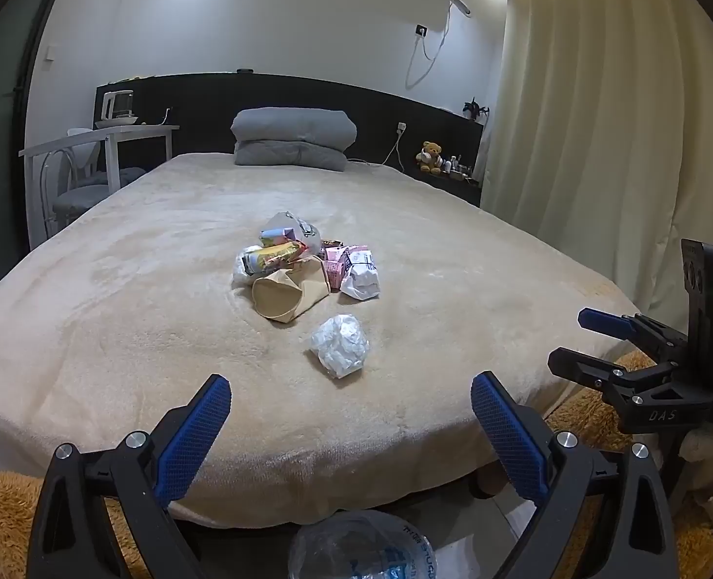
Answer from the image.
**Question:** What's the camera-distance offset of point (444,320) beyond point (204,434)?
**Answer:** 28.9 centimetres

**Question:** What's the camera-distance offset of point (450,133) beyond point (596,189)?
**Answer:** 108.6 centimetres

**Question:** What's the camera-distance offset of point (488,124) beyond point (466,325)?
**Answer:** 178.4 centimetres

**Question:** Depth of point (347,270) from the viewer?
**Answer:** 38.0 centimetres

